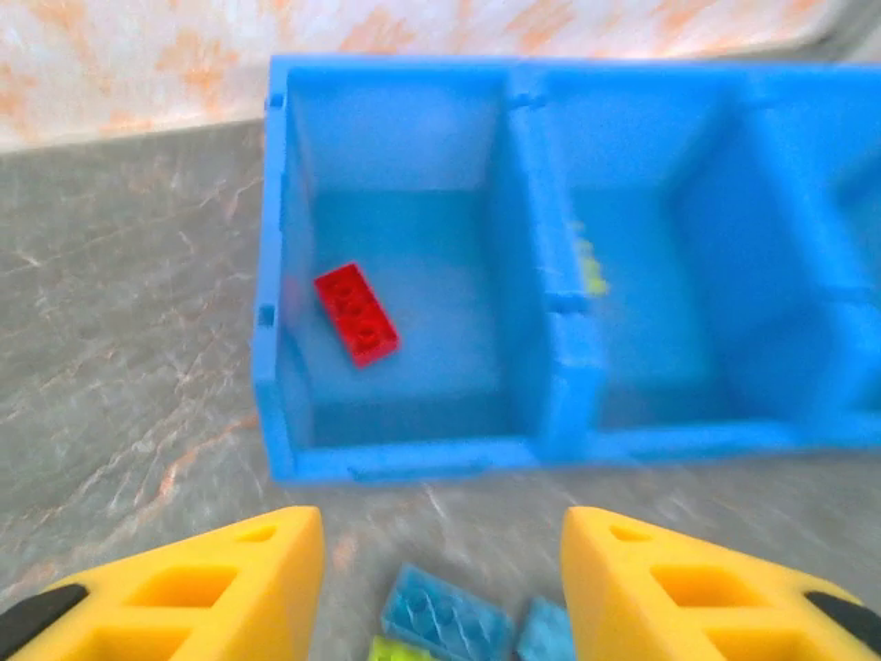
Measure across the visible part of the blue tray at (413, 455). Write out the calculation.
Physical size: about 24.3 cm
Edges: (567, 62), (567, 462)
Size in the image = 462 - 62 = 400 px
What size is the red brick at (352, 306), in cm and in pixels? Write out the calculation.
Physical size: about 6.7 cm
Edges: (332, 270), (381, 358)
Size in the image = sqrt((381 - 332)^2 + (358 - 270)^2) = 101 px
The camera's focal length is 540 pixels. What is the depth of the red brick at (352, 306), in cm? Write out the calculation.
Distance from the camera = focal length * physical size / size in the image = 540 * 6.7 / 101 = 35.8 cm
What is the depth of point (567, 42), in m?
0.492
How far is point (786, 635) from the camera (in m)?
0.057
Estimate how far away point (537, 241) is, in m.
0.281
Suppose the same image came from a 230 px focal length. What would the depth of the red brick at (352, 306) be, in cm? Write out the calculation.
Distance from the camera = focal length * physical size / size in the image = 230 * 6.7 / 101 = 15.3 cm
